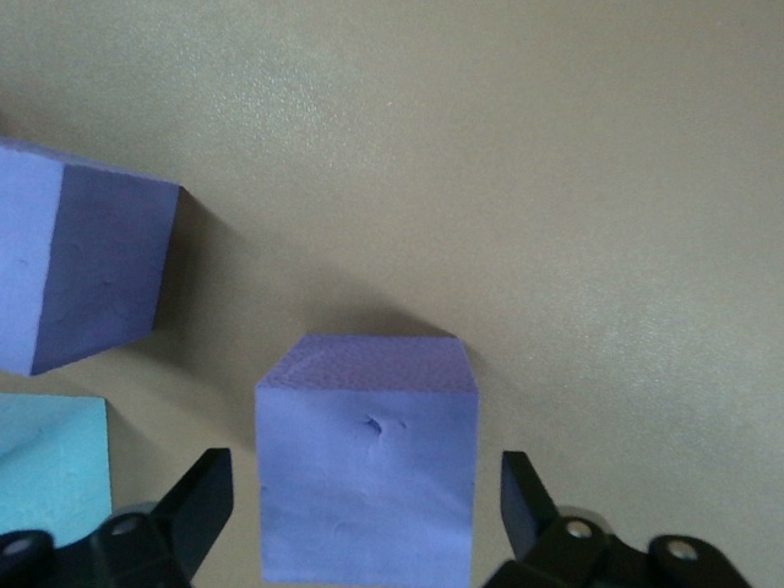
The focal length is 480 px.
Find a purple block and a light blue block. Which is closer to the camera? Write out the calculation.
Purple block: pixel (365, 419), depth ≈ 12.6 cm
Light blue block: pixel (55, 490), depth ≈ 16.7 cm
Depths: 12.6 < 16.7
Answer: purple block
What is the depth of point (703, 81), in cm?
16.5
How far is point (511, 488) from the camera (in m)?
0.14
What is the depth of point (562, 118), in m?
0.17
